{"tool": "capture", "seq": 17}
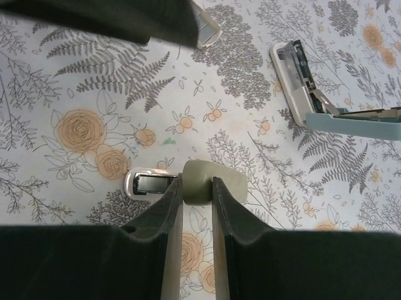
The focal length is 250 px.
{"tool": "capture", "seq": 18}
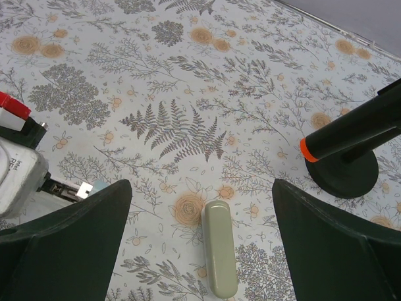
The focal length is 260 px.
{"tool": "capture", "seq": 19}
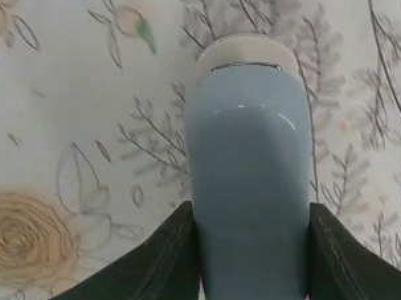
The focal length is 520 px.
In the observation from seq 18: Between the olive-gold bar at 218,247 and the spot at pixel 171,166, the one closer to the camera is the olive-gold bar at 218,247.
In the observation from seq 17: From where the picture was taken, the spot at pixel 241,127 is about 0.273 metres away.
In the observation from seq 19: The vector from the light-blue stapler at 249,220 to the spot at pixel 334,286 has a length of 0.038 metres.
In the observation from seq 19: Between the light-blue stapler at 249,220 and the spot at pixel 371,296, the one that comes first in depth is the spot at pixel 371,296.
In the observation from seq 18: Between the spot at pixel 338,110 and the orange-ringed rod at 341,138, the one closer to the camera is the orange-ringed rod at 341,138.
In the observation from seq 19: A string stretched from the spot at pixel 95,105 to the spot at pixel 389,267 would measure 0.104 metres.
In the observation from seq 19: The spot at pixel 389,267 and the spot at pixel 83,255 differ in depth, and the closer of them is the spot at pixel 389,267.
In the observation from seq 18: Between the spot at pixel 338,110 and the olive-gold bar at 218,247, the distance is 0.323 metres.
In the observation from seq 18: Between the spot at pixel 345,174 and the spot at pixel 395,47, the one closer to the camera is the spot at pixel 345,174.
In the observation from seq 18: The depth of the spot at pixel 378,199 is 0.385 metres.
